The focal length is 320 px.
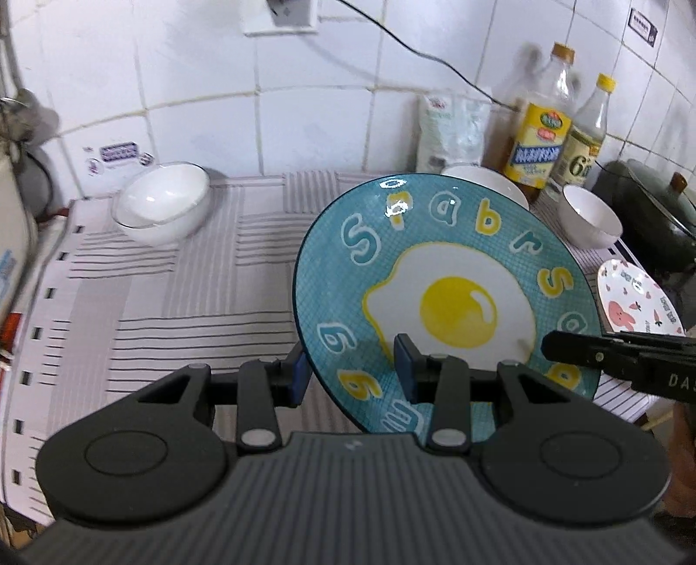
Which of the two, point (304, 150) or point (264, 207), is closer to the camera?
point (264, 207)

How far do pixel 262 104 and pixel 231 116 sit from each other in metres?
0.043

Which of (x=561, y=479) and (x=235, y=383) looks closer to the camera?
(x=561, y=479)

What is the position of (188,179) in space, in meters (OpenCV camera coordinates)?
(-0.192, -0.107, 0.338)

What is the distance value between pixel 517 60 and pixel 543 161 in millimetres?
157

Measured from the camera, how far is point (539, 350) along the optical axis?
16.9 centimetres

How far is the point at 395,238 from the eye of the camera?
0.198 metres

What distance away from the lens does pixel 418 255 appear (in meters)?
0.199

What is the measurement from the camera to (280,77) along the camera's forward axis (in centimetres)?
33.6

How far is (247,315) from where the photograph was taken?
283 mm

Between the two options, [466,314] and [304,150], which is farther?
[304,150]

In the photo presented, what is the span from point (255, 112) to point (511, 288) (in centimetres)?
35.4

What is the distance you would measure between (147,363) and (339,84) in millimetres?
376

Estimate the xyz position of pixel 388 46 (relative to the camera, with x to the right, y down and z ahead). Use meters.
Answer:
(0.045, -0.274, 0.328)

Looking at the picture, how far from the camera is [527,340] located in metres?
0.175

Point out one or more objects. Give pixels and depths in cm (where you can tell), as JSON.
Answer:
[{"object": "striped cloth", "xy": [174, 278], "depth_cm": 30.0}, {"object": "small rabbit plate", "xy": [637, 300]}, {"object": "plastic bag", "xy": [452, 126], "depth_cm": 38.4}, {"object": "dark pot", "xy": [657, 213]}]

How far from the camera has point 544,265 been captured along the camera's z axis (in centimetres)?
19.3

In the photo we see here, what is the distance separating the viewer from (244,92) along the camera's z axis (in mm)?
341
